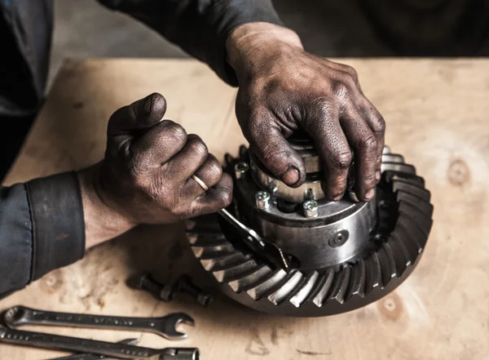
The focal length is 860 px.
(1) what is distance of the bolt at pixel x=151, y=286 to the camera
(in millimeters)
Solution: 738
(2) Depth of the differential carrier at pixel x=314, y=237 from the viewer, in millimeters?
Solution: 679
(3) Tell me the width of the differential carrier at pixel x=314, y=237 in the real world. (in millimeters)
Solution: 190
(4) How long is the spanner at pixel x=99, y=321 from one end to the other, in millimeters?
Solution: 158
